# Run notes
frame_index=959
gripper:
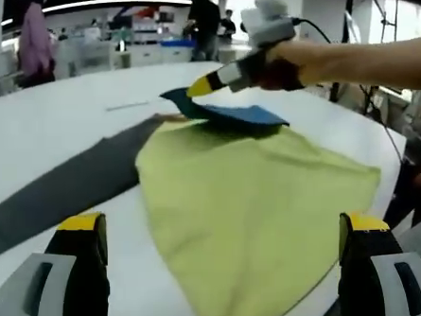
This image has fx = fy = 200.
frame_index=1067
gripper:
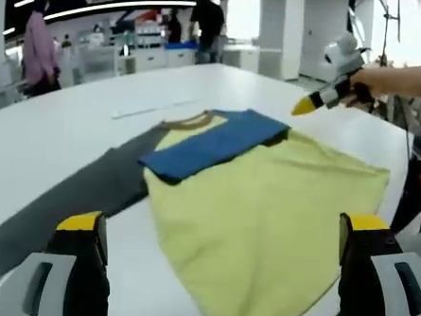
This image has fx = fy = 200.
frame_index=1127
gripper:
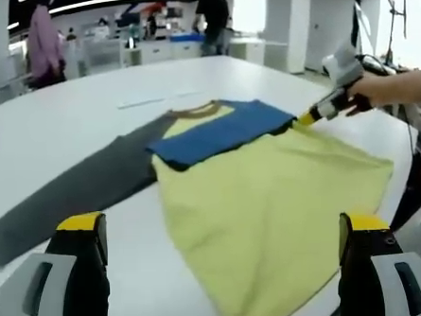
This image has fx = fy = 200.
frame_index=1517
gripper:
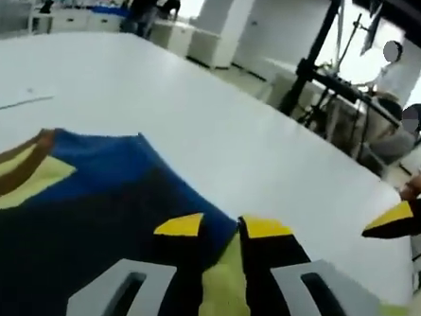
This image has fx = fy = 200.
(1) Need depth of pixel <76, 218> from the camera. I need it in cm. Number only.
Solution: 12.4
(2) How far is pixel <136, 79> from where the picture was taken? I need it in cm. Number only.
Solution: 35.6
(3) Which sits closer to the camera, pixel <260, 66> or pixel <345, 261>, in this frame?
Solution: pixel <345, 261>
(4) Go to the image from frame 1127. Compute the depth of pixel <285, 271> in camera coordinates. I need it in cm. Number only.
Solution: 16.6
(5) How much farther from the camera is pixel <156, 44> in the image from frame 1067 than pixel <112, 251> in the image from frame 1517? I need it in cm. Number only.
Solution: 452.9
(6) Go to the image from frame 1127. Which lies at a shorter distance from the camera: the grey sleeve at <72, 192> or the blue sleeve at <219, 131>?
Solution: grey sleeve
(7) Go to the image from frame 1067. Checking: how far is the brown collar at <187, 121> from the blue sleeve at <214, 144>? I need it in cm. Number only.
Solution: 11.5
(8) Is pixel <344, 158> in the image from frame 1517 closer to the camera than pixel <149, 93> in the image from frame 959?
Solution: Yes.
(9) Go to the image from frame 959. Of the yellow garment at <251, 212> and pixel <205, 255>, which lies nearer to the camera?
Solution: pixel <205, 255>
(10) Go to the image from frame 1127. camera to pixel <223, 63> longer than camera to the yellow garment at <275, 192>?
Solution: Yes.
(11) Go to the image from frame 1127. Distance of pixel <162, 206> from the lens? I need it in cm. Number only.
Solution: 24.0
